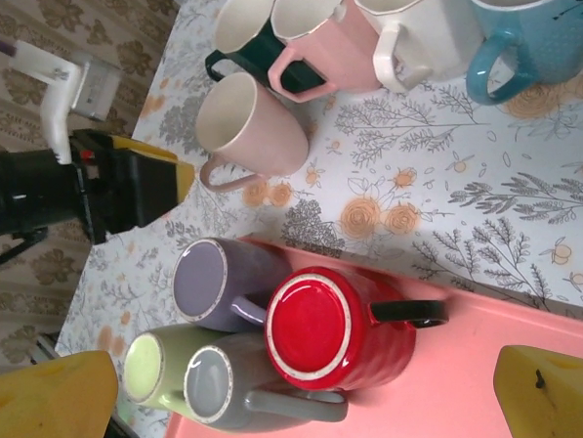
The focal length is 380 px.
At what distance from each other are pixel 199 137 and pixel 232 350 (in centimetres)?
20.5

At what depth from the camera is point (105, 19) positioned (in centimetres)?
70.2

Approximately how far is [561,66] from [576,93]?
0.031 metres

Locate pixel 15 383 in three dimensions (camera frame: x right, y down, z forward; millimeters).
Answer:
(-54, 32, 75)

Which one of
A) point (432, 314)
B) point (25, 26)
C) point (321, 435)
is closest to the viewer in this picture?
point (432, 314)

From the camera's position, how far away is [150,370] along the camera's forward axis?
314 millimetres

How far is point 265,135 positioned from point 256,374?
206mm

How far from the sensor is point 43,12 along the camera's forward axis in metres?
0.632

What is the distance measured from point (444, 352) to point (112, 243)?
537mm

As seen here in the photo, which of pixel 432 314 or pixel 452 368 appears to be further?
pixel 452 368

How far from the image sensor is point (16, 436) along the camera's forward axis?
0.064 meters

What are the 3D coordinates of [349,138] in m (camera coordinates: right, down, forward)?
(0.059, -0.083, 0.392)

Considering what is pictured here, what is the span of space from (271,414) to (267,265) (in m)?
0.128

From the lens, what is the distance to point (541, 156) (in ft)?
0.910

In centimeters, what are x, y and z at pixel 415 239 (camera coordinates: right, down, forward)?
(10.5, 1.7, 31.9)

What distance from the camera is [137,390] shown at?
1.039ft

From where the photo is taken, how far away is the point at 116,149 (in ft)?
1.072

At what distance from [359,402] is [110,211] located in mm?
245

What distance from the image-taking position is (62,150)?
0.267 metres

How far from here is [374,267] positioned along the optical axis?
323 millimetres

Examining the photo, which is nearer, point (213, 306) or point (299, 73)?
point (213, 306)

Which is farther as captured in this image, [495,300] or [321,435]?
[321,435]

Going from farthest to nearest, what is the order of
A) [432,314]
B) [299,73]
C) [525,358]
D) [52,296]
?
[52,296] > [299,73] > [432,314] > [525,358]
